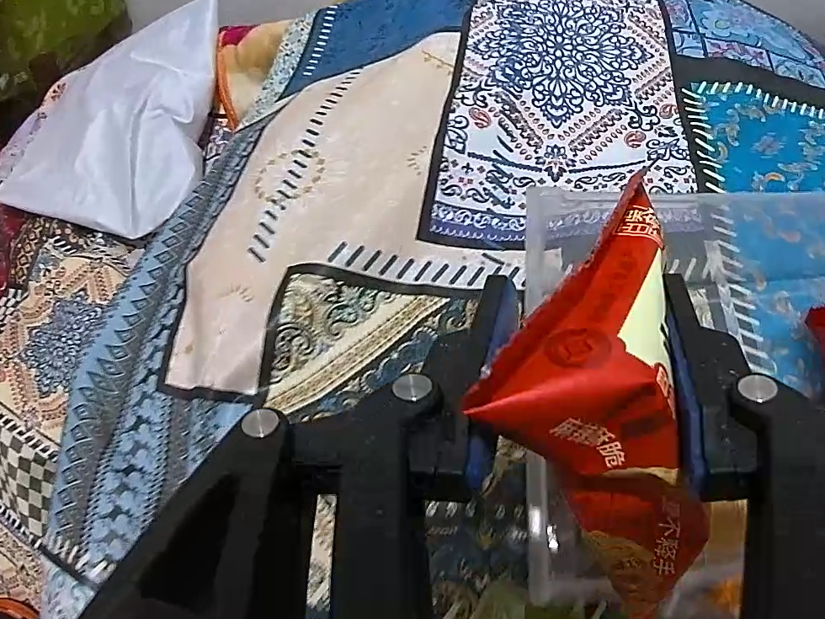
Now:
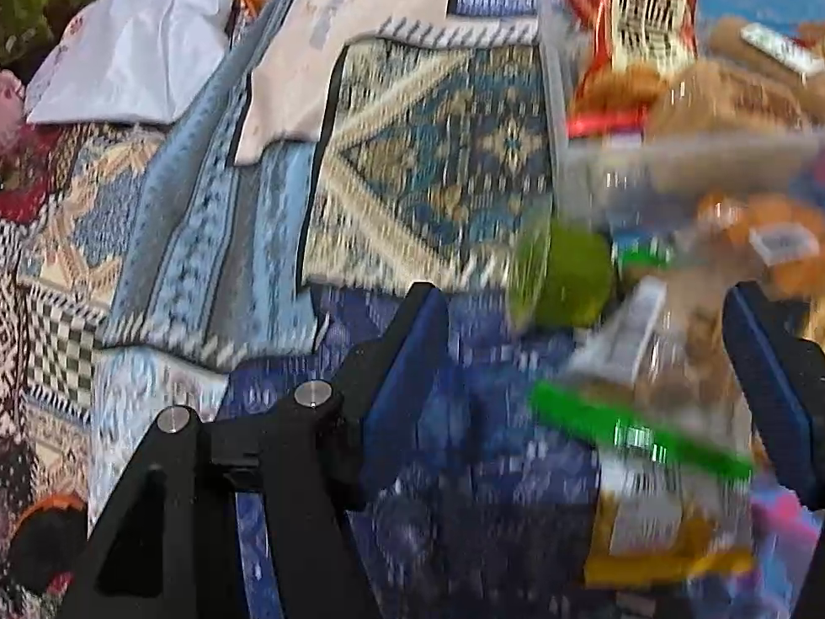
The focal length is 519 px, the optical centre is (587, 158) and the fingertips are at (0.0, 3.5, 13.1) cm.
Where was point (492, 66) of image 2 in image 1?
[468, 326]
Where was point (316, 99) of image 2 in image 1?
[251, 343]
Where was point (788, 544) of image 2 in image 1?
out of view
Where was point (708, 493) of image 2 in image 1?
out of view
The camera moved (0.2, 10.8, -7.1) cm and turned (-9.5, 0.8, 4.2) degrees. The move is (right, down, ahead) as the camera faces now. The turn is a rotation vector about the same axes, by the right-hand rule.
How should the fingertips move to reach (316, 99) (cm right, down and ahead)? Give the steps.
In image 1: (251, 343)
Lens distortion: too large to triangulate
Estimated depth: about 29.2 cm
Right of the camera: about -17.0 cm
Down from the camera: about -3.7 cm
Offset = (right, down, depth) - fingertips = (-17.0, -3.7, 29.2) - (0.0, 3.5, 13.1) = (-17.0, -7.2, 16.1) cm
Would closing now pinch that exact spot? no
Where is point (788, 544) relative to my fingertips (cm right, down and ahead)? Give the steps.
In image 1: out of view, so can't triangulate
Estimated depth: about 14.9 cm
Right of the camera: about 7.8 cm
Down from the camera: about 15.0 cm
Offset = (right, down, depth) - fingertips = (7.8, 15.0, 14.9) - (0.0, 3.5, 13.1) = (7.8, 11.5, 1.8) cm
Would closing now pinch that exact spot? no
